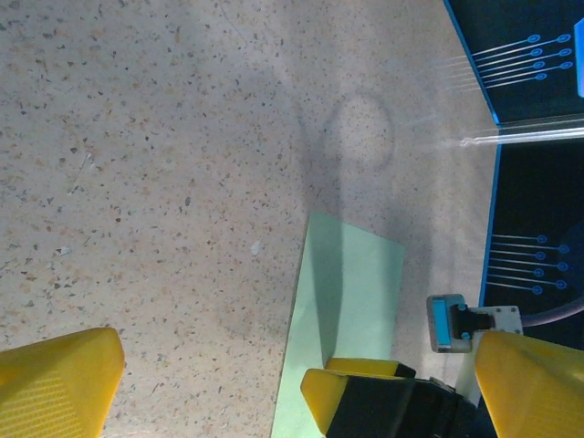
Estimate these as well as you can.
Question: How far to the left or right of where the gripper is pointing is the sheet at [351, 293]? Tell me briefly.
Answer: Roughly 5.4 centimeters to the right for the sheet at [351, 293].

Question: How far should the end effector advance along its axis to be level with the sheet at [351, 293]? Tell me briefly.
Answer: 21.2 centimeters.

